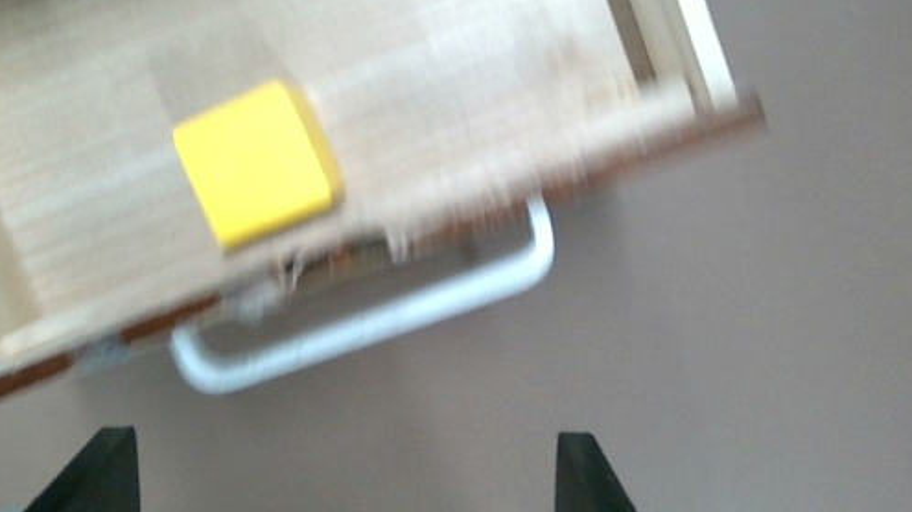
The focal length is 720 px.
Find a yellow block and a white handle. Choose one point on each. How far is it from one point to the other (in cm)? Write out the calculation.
Yellow block: pixel (258, 161), depth ≈ 27.2 cm
White handle: pixel (214, 372), depth ≈ 29.2 cm
Offset across the image ≈ 8.9 cm
Depth offset = 29.2 − 27.2 = 2.0 cm
Straight-line distance = √(offset across the image² + depth offset²) = √(8.9² + 2.0²) = 9.1 cm
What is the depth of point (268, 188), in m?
0.272
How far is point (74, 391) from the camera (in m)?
0.447
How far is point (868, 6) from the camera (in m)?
0.419
